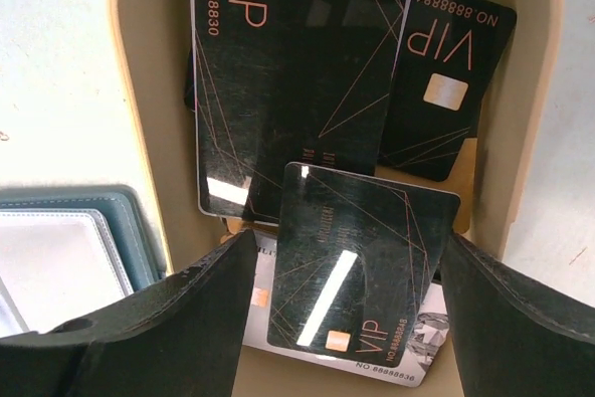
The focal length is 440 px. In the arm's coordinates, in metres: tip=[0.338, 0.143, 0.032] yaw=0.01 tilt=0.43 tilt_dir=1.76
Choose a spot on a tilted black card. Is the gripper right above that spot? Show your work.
Tilted black card: at (355, 282)
Going straight down, the gripper lands at: (346, 240)
Gap right in the picture ≈ 0.004 m
Gap up in the picture ≈ -0.013 m
Picture right, in the arm's axes = (cos(yaw), sin(yaw)) = (cos(0.01), sin(0.01)) = (1.000, 0.010)
Picture up, in the arm's axes = (-sin(yaw), cos(yaw)) = (-0.010, 1.000)
Move = gap right * picture right + gap up * picture up = 0.004 * (1.000, 0.010) + (-0.013) * (-0.010, 1.000) = (0.004, -0.013) m
Target = tip + move = (0.338, 0.143) + (0.004, -0.013) = (0.342, 0.130) m
Length of the move = sqrt(0.004^2 + (-0.013)^2) = 0.014 m
Lined up (within 0.02 m)? 0.014 < 0.02, so yes
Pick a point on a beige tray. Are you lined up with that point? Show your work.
Beige tray: at (138, 101)
Going straight down, the gripper lands at: (346, 240)
Gap right in the picture ≈ -0.050 m
Gap up in the picture ≈ 0.054 m
Picture right, in the arm's axes = (cos(yaw), sin(yaw)) = (cos(0.01), sin(0.01)) = (1.000, 0.010)
Picture up, in the arm's axes = (-sin(yaw), cos(yaw)) = (-0.010, 1.000)
Move = gap right * picture right + gap up * picture up = -0.050 * (1.000, 0.010) + 0.054 * (-0.010, 1.000) = (-0.051, 0.053) m
Target = tip + move = (0.338, 0.143) + (-0.051, 0.053) = (0.287, 0.196) m
Length of the move = sqrt((-0.051)^2 + 0.053^2) = 0.074 m
Lined up (within 0.02 m)? 0.074 >= 0.02, so no
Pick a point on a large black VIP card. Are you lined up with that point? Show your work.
Large black VIP card: at (298, 60)
Going straight down, the gripper lands at: (346, 240)
Gap right in the picture ≈ -0.012 m
Gap up in the picture ≈ 0.061 m
Picture right, in the arm's axes = (cos(yaw), sin(yaw)) = (cos(0.01), sin(0.01)) = (1.000, 0.010)
Picture up, in the arm's axes = (-sin(yaw), cos(yaw)) = (-0.010, 1.000)
Move = gap right * picture right + gap up * picture up = -0.012 * (1.000, 0.010) + 0.061 * (-0.010, 1.000) = (-0.013, 0.061) m
Target = tip + move = (0.338, 0.143) + (-0.013, 0.061) = (0.325, 0.204) m
Length of the move = sqrt((-0.013)^2 + 0.061^2) = 0.062 m
Lined up (within 0.02 m)? 0.062 >= 0.02, so no
